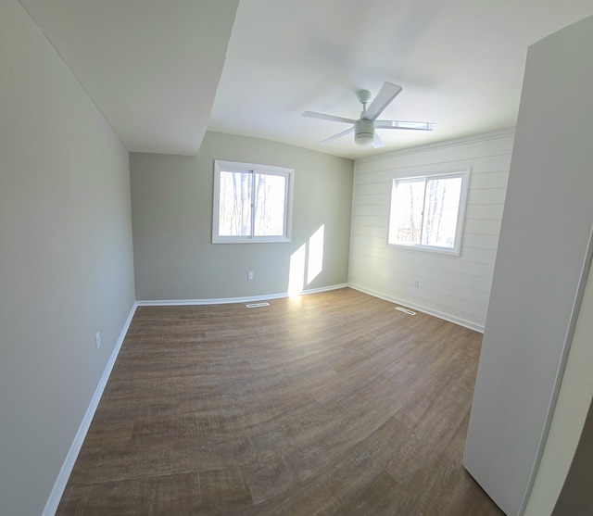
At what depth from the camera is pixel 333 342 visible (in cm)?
308

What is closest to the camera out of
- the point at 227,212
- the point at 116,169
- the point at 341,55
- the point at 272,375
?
the point at 341,55

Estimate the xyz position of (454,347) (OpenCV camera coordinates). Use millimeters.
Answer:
(1889, 1075, 3070)

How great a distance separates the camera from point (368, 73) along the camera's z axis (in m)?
2.14

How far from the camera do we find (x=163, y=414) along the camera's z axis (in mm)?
1837

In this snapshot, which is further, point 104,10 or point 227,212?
point 227,212

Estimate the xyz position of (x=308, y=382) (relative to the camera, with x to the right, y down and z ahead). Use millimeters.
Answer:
(104, 1111, 2299)

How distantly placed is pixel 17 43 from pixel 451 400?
11.0 ft

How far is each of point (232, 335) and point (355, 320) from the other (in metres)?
1.79

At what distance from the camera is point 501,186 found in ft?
10.9

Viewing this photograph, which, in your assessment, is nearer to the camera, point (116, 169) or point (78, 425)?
point (78, 425)

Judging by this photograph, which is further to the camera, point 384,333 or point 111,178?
point 384,333

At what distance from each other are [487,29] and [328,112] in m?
1.62

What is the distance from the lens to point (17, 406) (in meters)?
0.97

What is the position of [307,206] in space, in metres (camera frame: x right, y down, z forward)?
(0.20, -0.97, 4.82)

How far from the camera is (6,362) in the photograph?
919mm

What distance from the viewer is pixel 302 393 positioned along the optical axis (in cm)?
214

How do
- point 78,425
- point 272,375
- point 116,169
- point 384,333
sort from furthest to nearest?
1. point 384,333
2. point 116,169
3. point 272,375
4. point 78,425

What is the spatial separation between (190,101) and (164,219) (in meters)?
2.23

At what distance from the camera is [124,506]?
124 cm

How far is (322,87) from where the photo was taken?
241 cm

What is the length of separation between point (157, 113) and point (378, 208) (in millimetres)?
3848

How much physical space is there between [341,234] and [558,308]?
14.4ft
